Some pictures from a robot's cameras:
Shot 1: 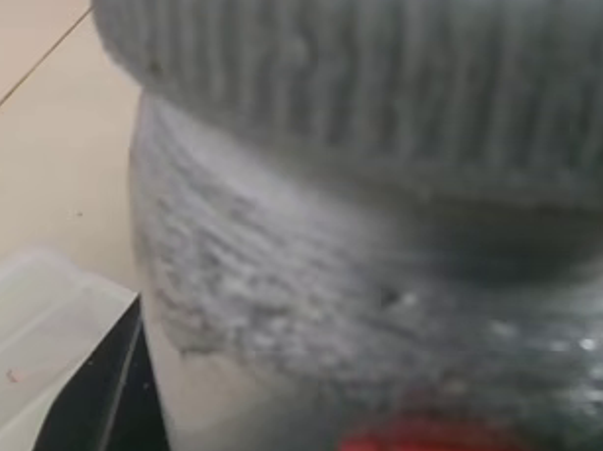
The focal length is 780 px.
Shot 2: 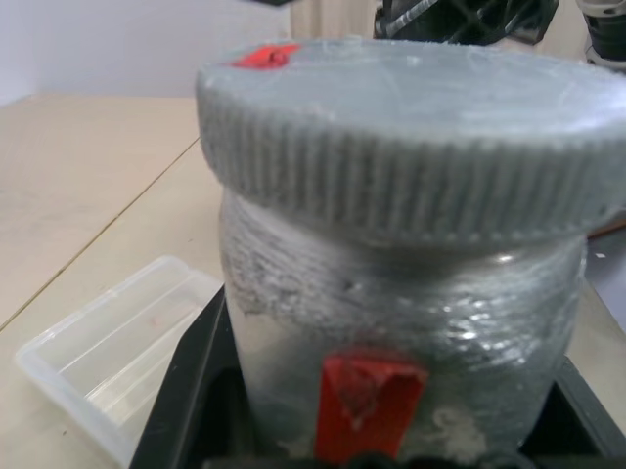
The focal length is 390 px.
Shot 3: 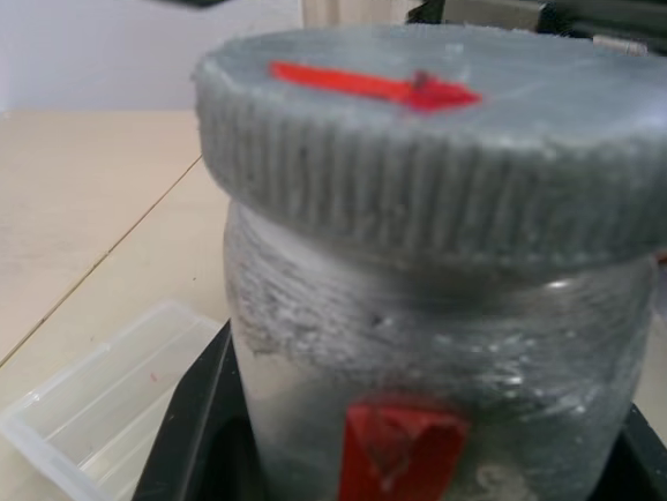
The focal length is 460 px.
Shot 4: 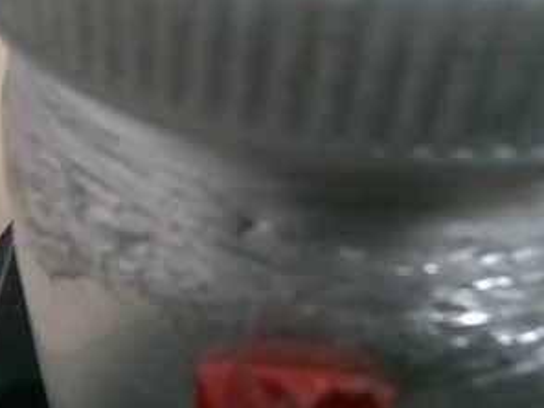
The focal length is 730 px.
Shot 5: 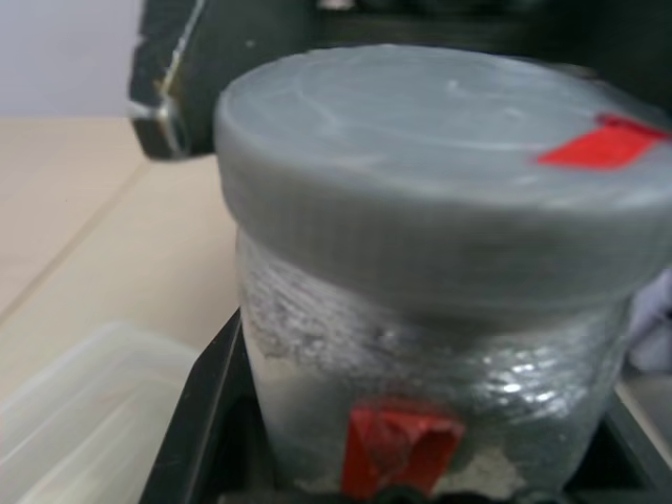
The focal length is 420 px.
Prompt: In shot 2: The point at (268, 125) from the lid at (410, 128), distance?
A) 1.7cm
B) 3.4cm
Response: A

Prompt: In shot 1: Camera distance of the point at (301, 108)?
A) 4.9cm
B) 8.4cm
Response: A

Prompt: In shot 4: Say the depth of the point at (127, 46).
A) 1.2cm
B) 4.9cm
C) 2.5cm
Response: B

